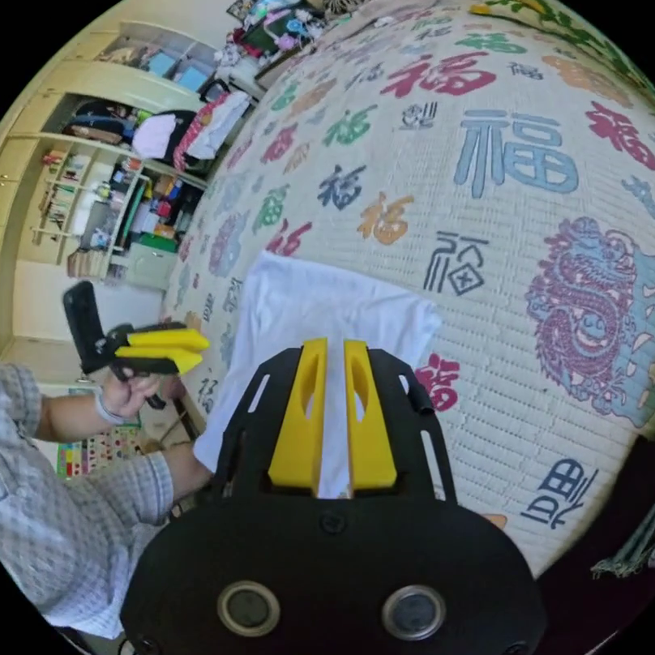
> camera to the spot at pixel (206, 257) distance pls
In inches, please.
22.4 in
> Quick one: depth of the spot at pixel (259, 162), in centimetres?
48.6 cm
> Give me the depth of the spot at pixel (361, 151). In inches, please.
10.7 in
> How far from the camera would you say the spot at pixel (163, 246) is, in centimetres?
211.0 cm
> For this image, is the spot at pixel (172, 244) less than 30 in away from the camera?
no
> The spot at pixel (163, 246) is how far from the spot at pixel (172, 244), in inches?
4.4 in
